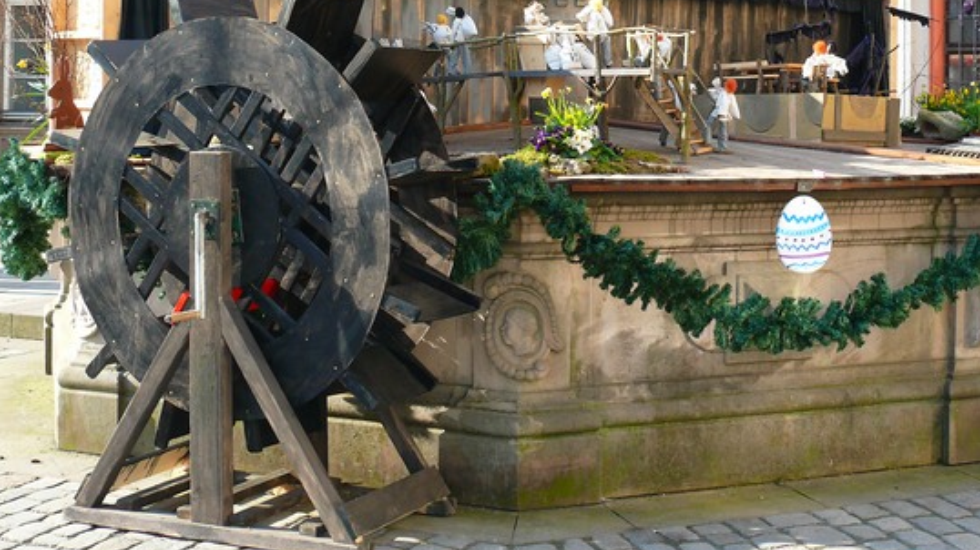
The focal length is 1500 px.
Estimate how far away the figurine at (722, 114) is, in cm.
765.0
